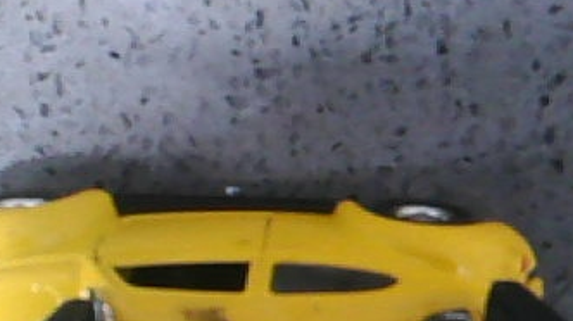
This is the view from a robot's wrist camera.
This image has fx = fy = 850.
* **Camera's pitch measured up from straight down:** 11 degrees
